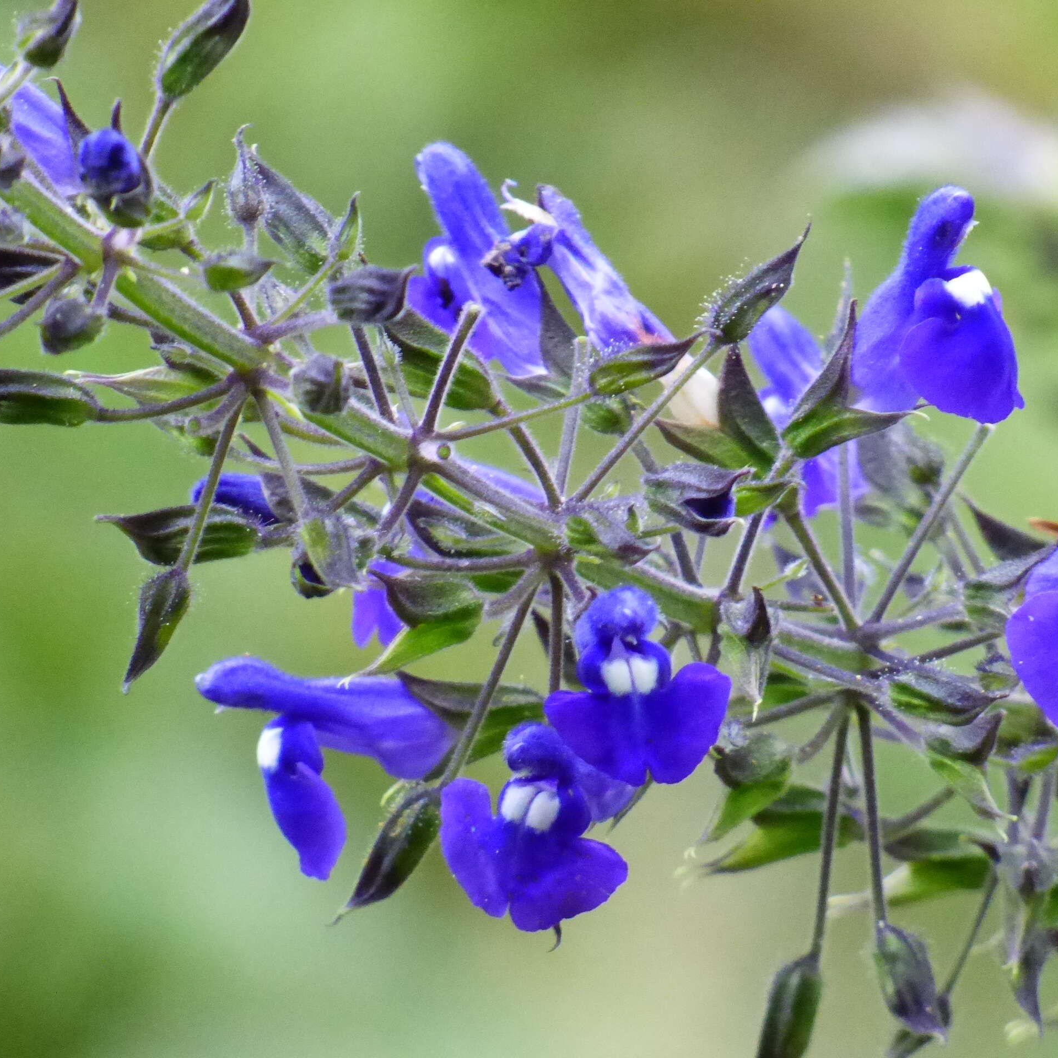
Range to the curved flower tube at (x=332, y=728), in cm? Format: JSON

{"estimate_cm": 15.8}

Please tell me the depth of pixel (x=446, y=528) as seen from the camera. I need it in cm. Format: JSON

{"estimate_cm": 15.1}

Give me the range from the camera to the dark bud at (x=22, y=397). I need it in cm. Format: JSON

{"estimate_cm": 13.7}

